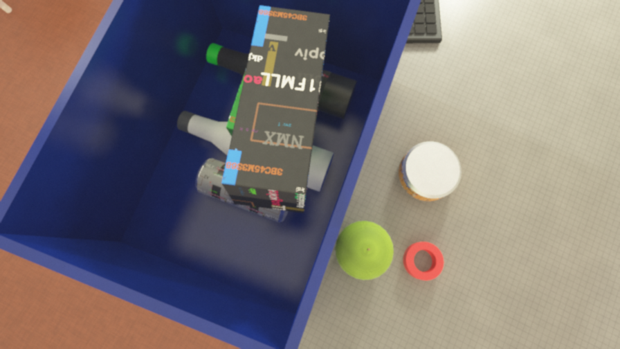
**Which of the box located at (277, 111) and the point at (478, 212) is at the front, depth-wise?
1. the point at (478, 212) 2. the box located at (277, 111)**
2

**Compute the depth of the can located at (430, 171) in camera coordinates.
1. 52.3 cm 2. 95.9 cm**
1

**In terms of distance from the camera, by what margin does the point at (359, 86) exceed the point at (147, 106)?
1. 6.4 cm 2. 10.2 cm**
2

**distance from camera to the point at (427, 190)?
1. 90.1 cm 2. 51.7 cm 3. 273.2 cm 4. 156.9 cm**
2

**Could you figure out which of the point at (111, 299) and the point at (349, 87) is farther away?
1. the point at (111, 299) 2. the point at (349, 87)**
1

**How far back from the lens is the point at (10, 300)?
1. 139.1 cm 2. 263.6 cm**
1

**Straight-line distance, the can located at (430, 171) to the point at (478, 212)?
1. 5.4 cm 2. 10.3 cm 3. 19.7 cm 4. 37.6 cm**
2

